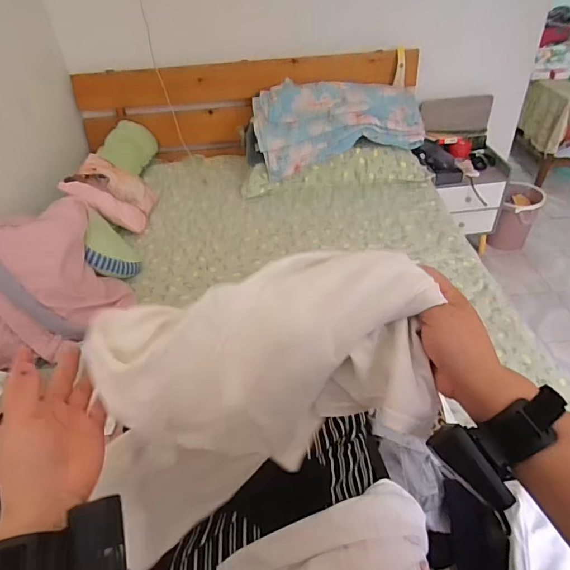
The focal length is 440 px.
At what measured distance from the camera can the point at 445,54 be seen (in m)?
2.07

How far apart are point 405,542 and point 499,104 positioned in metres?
2.04

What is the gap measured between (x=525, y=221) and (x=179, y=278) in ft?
5.46

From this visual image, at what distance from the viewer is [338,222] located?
5.090 feet

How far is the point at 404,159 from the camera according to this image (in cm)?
169.1

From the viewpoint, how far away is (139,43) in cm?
203.6

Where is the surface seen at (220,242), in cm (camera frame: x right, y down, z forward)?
(-22.5, -14.9, 152.0)

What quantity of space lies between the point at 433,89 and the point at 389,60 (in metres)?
0.47

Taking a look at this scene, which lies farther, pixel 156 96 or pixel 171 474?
pixel 156 96

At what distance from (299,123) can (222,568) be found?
146.4cm

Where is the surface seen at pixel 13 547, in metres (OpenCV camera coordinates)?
(-0.186, 0.179, 0.298)

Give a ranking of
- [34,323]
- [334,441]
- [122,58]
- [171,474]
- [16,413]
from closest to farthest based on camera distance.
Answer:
[16,413] → [171,474] → [334,441] → [34,323] → [122,58]

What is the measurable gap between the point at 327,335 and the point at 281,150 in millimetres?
1378

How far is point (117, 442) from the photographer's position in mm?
423

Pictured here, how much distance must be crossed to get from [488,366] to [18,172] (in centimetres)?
175.2

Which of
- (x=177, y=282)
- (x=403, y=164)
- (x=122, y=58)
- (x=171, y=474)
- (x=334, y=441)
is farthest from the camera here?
(x=122, y=58)

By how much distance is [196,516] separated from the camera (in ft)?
1.51

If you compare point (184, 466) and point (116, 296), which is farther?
point (116, 296)

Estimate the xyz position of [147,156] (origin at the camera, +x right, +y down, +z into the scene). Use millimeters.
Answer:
(-611, -571, 1932)

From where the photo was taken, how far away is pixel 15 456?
325mm

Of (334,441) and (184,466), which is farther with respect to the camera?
(334,441)

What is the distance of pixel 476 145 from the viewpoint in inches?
83.06

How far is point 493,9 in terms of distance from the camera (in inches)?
72.29
